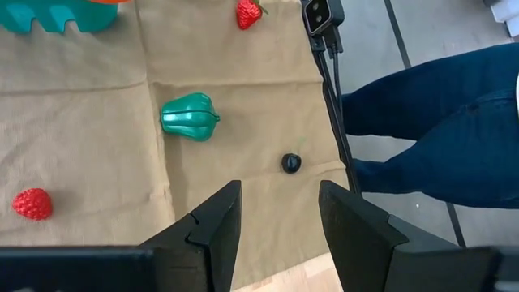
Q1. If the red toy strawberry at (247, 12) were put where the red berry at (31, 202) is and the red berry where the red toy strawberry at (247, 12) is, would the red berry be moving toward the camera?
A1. No.

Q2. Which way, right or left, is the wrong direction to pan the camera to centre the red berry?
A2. Right.

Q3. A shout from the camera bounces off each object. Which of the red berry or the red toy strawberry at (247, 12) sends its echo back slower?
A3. The red toy strawberry.

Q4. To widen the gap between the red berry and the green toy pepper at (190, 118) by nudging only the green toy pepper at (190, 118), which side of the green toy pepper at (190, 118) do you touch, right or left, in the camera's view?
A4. Left.

